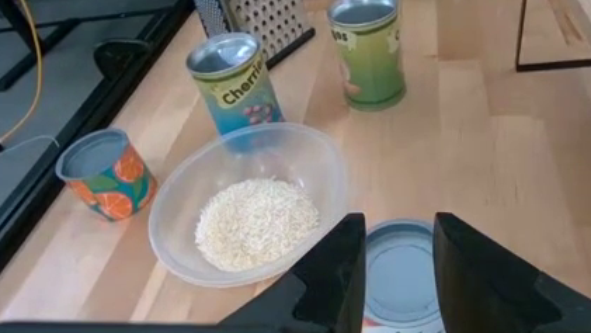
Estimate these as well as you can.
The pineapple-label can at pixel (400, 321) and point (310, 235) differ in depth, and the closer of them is the pineapple-label can at pixel (400, 321).
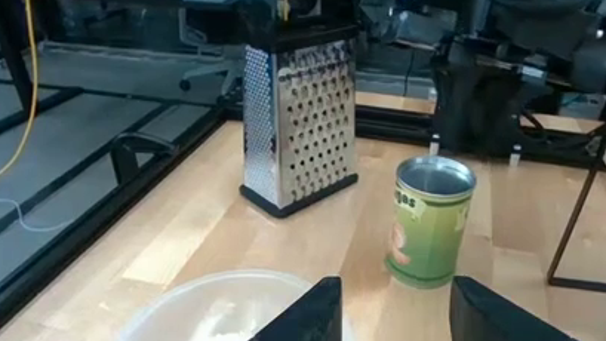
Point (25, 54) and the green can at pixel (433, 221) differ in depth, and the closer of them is the green can at pixel (433, 221).
